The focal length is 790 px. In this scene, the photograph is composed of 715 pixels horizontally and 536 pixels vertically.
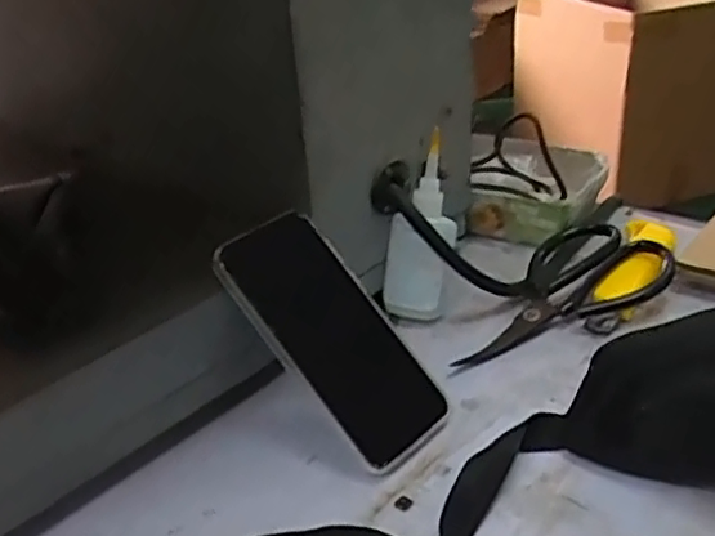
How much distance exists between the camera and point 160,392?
47.2 cm

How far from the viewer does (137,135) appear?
69.5 cm

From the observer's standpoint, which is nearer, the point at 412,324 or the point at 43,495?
the point at 43,495

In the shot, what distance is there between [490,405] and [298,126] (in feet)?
0.72

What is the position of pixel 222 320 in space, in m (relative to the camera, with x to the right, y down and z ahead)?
(-0.085, 0.033, 0.495)

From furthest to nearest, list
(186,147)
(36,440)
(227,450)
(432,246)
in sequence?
(186,147), (432,246), (227,450), (36,440)

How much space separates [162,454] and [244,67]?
25.6 cm

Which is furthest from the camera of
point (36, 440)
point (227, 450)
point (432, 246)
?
point (432, 246)

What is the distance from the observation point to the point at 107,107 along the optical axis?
0.70 metres

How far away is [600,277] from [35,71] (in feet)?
1.76

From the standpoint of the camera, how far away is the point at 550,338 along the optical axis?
57.6 cm

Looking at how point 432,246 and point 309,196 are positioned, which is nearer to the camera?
point 309,196

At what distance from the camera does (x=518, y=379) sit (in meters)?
0.54

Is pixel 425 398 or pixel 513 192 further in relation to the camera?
pixel 513 192

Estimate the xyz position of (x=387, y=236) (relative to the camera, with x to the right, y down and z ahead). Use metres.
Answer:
(0.023, -0.024, 0.611)

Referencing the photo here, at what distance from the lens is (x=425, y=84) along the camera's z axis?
2.052ft

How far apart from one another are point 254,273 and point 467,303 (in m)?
0.21

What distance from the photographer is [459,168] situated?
0.70 metres

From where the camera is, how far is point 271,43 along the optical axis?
0.48 meters

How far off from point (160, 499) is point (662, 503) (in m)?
0.28

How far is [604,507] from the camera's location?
43.4cm

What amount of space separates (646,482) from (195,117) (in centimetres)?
41.2

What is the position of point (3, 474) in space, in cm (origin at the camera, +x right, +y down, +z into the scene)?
(-18.3, 10.7, 40.4)
